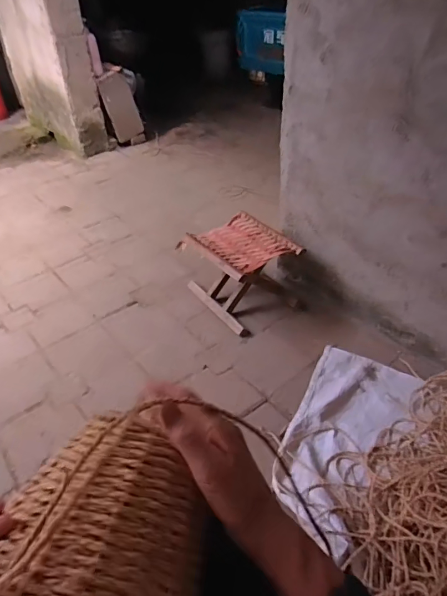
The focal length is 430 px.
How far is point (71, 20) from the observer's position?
7.647 feet

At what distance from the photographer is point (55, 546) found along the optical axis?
0.870 ft

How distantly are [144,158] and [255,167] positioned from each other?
73.2 cm

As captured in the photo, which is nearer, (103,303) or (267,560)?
(267,560)

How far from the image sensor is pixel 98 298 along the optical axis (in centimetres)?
157.4

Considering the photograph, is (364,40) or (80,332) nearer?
(364,40)

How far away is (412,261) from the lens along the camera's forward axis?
47.25 inches

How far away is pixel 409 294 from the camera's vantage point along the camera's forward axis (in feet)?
4.128

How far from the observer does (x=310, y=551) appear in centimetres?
30.2

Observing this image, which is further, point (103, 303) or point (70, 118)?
point (70, 118)

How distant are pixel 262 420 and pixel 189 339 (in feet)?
1.238

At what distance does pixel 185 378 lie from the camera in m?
1.261

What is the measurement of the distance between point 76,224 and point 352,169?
1.383 metres

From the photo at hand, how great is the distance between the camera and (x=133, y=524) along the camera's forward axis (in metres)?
0.288

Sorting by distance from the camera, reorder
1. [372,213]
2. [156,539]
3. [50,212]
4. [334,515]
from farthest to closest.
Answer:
[50,212], [372,213], [334,515], [156,539]

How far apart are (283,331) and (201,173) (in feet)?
4.955

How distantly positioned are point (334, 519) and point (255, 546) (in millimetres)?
674

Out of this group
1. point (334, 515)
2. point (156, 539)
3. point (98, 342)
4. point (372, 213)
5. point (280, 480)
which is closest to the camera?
point (156, 539)

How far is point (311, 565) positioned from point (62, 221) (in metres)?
2.077

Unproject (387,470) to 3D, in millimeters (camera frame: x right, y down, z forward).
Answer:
(388, 407, 1012)

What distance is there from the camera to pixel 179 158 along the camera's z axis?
9.078ft

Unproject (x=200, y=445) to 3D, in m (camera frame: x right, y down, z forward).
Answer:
(-0.017, 0.109, 0.317)

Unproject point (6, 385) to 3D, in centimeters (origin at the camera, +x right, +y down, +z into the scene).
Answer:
(-63.2, 25.4, 125.0)
